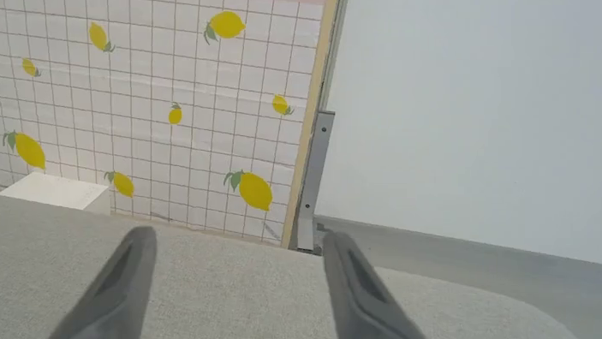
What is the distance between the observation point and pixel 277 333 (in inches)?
14.35

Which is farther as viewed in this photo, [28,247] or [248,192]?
[248,192]

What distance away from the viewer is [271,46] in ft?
2.916

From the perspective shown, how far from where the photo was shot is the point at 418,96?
107.8 centimetres

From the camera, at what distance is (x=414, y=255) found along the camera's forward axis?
1.249 meters

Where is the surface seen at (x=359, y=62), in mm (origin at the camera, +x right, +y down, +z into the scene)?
(133, -249, 1052)

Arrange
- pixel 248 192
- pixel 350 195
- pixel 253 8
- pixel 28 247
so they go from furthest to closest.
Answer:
pixel 350 195 → pixel 248 192 → pixel 253 8 → pixel 28 247

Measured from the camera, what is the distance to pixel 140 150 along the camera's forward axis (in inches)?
38.68

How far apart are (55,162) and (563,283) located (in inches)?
55.44

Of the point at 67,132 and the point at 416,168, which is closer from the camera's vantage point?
the point at 67,132

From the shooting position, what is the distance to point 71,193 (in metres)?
0.956

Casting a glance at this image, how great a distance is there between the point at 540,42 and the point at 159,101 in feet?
2.755

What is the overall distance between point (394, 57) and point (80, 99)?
2.428ft

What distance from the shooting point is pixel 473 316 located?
0.462m

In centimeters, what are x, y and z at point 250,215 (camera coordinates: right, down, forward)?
(-12.2, 11.4, 103.5)

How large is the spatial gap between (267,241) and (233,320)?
692mm

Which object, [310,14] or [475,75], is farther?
[475,75]

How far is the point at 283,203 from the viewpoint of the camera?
3.345ft

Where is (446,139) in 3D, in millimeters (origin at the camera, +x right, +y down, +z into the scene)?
(349, -70, 1116)

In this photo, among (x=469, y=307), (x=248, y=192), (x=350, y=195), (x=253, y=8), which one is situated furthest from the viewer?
(x=350, y=195)

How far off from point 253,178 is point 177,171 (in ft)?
0.616

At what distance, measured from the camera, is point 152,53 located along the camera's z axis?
898 mm

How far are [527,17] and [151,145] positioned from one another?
2.850 ft
